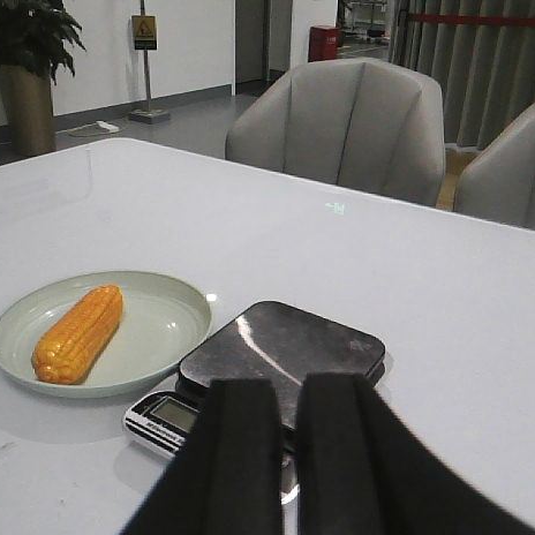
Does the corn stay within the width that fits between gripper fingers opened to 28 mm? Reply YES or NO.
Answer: NO
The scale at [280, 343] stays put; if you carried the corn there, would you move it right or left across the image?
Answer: right
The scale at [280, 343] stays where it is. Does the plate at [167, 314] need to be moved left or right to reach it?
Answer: right
